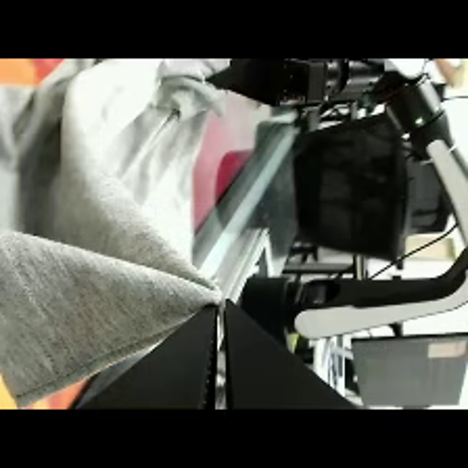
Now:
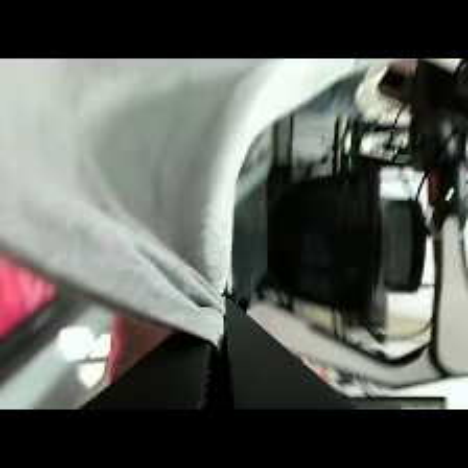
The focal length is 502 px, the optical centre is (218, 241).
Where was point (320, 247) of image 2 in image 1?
[345, 198]
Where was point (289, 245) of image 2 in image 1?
[313, 199]
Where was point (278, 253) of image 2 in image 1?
[303, 208]
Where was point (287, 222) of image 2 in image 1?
[309, 176]
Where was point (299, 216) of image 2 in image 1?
[321, 168]
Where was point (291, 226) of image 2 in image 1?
[313, 180]
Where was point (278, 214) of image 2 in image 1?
[300, 168]
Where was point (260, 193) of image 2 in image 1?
[286, 163]
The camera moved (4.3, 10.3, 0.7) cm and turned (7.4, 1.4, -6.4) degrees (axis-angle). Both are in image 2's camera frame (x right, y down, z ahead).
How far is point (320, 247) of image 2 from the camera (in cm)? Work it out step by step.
Same point in image 1: (345, 198)
Lens distortion: small
With the camera's turn undone = (345, 198) rotated by (-7.4, -1.4, 6.4) degrees = (332, 277)
Disparity in y = 277 - 247 = 30 px
Pixels from centre = 277 - 241 = 36 px
Depth = (focal length * move down - pixels from centre * move ahead) / disparity = (502 * 10.3 - 36 * 0.7) / 30 = (5170.6 - 25.2) / 30 = 5145.4 / 30 = 171.5 cm
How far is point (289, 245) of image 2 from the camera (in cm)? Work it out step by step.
Same point in image 1: (313, 199)
Lens distortion: small
With the camera's turn undone = (313, 199) rotated by (-7.4, -1.4, 6.4) degrees = (301, 274)
Disparity in y = 274 - 245 = 29 px
Pixels from centre = 274 - 241 = 33 px
Depth = (focal length * move down - pixels from centre * move ahead) / disparity = (502 * 10.3 - 33 * 0.7) / 29 = (5170.6 - 23.1) / 29 = 5147.5 / 29 = 177.5 cm
